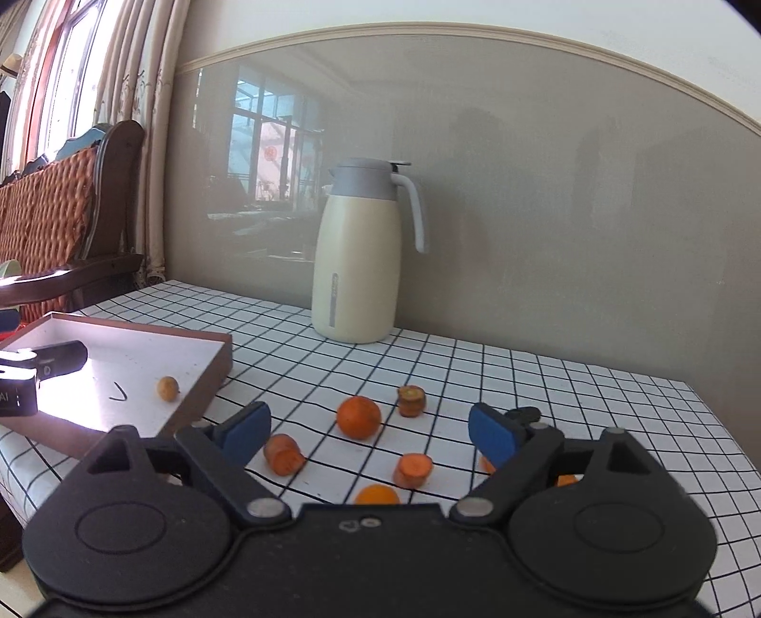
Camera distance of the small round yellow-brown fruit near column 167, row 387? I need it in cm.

Around 31.8 centimetres.

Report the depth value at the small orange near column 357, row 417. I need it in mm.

Around 311 millimetres.

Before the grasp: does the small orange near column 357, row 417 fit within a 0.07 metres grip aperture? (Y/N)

Y.

